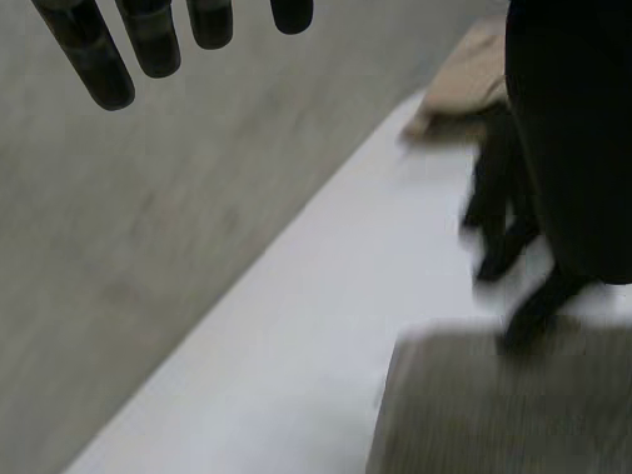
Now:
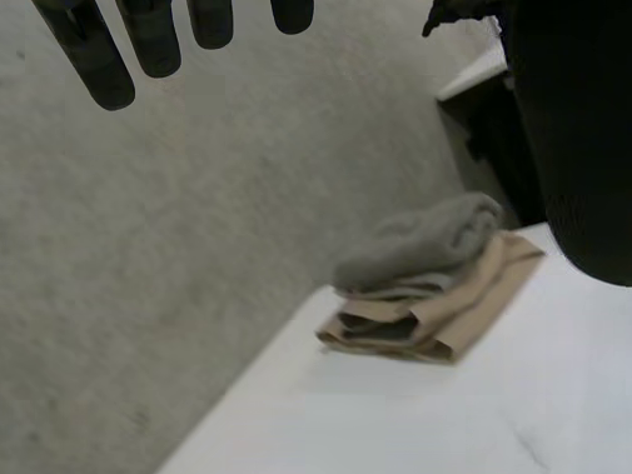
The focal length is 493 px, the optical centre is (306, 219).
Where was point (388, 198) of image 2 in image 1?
[482, 1]
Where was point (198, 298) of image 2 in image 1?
[277, 107]
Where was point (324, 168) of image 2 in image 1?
out of view
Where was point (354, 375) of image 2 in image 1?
[441, 164]
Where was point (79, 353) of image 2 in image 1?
[167, 156]
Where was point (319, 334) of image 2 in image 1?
[404, 132]
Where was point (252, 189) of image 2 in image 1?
out of view
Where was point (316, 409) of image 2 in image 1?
[400, 197]
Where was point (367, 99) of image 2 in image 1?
out of view
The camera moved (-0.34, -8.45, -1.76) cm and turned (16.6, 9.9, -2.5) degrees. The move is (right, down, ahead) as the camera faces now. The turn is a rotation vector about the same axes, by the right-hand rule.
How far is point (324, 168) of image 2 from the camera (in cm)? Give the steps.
Match in image 1: out of view, so can't triangulate
Depth by eye: about 114.4 cm
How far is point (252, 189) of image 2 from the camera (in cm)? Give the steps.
Match in image 1: out of view, so can't triangulate
Depth by eye: about 95.7 cm
